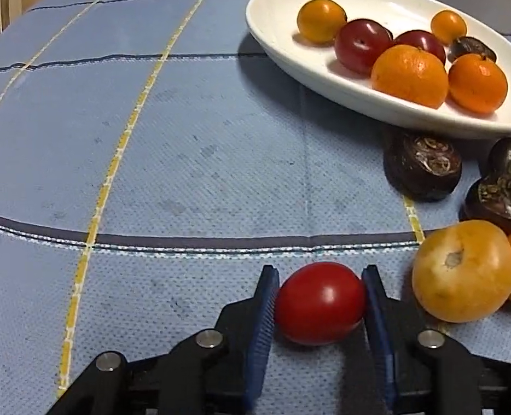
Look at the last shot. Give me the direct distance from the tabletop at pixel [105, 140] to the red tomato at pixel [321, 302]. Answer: My estimate is 0.158 m.
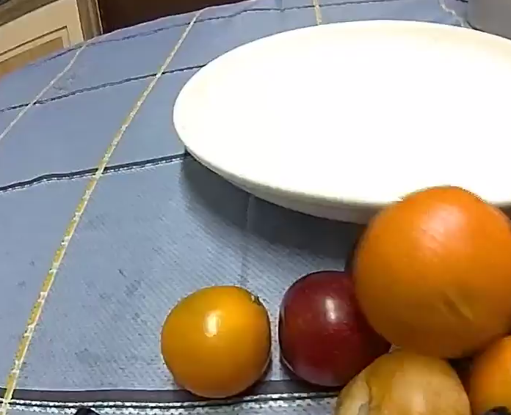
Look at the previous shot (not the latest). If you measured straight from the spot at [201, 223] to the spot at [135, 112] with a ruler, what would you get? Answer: roughly 0.101 m
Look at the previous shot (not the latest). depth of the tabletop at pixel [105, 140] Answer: Around 0.189 m.
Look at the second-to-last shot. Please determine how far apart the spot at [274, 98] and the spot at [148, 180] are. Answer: I get 0.096 m.
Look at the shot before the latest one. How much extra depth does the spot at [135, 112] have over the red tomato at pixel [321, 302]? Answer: Estimated 0.101 m.
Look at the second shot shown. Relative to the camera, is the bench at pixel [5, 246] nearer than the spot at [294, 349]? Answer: No
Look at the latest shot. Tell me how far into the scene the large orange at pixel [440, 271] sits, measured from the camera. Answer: Its depth is about 0.111 m.
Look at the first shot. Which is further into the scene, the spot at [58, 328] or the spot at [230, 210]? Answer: The spot at [230, 210], I'd say.
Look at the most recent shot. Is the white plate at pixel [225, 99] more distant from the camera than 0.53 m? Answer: No
